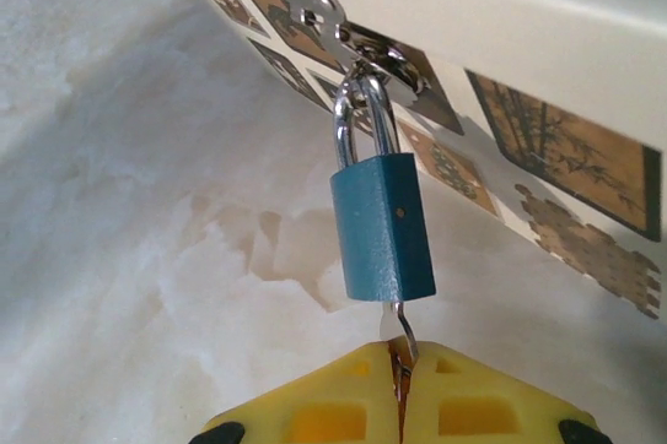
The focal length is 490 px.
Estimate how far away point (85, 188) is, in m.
0.213
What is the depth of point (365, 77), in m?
0.084
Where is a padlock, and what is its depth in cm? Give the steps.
Pixel: (383, 241)
Endpoints: (355, 66), (392, 301)
Size in the image = √((392 − 355)² + (301 − 66)²) = 238 px
Physical size ≈ 4.1 cm
Depth = focal length × physical size / size in the image = 490 × 4.1 / 238 = 8.4 cm
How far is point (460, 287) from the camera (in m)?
0.116
